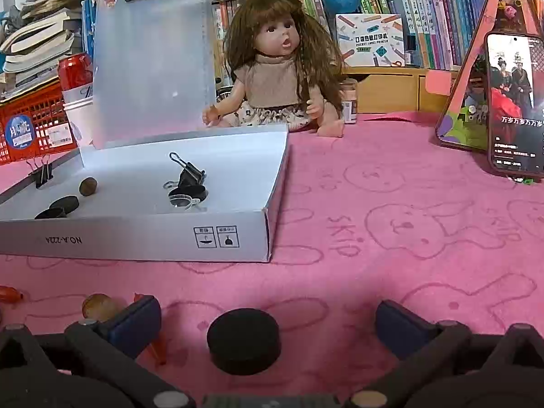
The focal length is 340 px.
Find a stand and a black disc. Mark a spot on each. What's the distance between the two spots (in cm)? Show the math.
Stand: at (467, 99), depth ≈ 35.9 cm
Black disc: at (243, 341), depth ≈ 14.4 cm
Gap in the image plane ≈ 33.3 cm
Depth gap = 35.9 − 14.4 = 21.5 cm
Total distance = √(gap in the image plane² + depth gap²) = √(33.3² + 21.5²) = 39.6 cm
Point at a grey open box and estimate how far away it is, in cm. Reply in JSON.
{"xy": [130, 241], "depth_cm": 21.1}
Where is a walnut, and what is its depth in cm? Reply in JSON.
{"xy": [99, 307], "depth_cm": 16.0}
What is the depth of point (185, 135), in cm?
41.0
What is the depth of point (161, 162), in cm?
39.7
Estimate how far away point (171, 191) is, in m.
0.304
